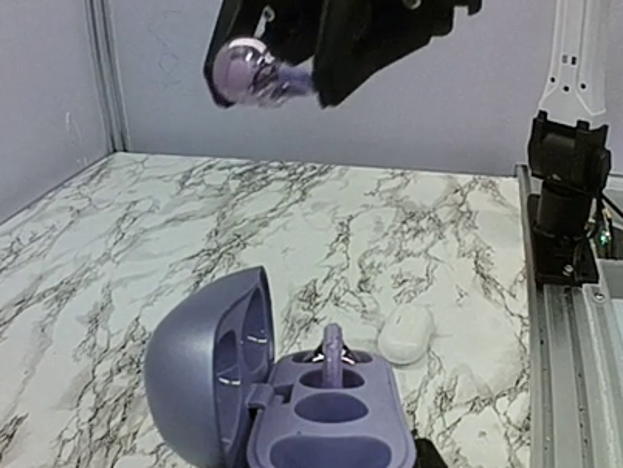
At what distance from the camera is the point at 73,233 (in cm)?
65.0

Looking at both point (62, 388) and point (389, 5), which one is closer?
point (389, 5)

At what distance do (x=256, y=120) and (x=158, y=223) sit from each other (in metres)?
0.29

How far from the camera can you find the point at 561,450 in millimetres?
321

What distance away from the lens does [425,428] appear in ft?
1.16

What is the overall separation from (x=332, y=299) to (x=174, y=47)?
1.909 feet

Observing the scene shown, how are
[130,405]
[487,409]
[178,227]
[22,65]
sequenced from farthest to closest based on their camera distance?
[22,65] > [178,227] > [130,405] > [487,409]

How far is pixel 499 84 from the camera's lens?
704 mm

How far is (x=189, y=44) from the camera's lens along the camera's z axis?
837mm

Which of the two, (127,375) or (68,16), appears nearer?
(127,375)

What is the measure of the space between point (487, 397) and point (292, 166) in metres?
0.51

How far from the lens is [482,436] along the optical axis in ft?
1.12

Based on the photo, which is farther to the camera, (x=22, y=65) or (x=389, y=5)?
(x=22, y=65)

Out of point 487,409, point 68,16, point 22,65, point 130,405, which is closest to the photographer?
point 487,409

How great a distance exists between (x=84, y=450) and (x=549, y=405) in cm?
35.3

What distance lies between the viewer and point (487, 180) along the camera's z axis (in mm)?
708

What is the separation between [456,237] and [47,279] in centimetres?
47.4

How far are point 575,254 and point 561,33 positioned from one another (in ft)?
0.76

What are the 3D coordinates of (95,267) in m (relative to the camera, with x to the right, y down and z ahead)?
(-0.252, 0.042, 0.575)

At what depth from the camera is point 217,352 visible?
0.275ft

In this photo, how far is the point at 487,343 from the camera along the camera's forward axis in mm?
424

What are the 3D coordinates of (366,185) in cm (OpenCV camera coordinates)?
(7.6, -6.8, 72.2)

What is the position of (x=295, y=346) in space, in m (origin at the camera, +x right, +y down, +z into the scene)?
(-0.014, 0.097, 0.444)
